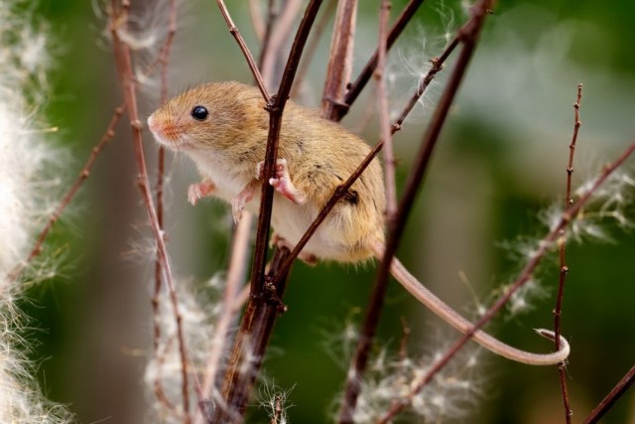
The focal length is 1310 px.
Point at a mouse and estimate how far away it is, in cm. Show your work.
Position in the image: (300, 186)
Edge pixels: (175, 96), (562, 361)
Size in pixels = √((562 − 175)² + (361 − 96)²) = 469 px
True size ≈ 10.2 cm
Depth = focal length × true size ÷ size in pixels = 1310 × 10.2 ÷ 469 = 28.5 cm
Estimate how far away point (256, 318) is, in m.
0.266
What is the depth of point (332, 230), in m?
0.280
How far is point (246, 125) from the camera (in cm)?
28.8
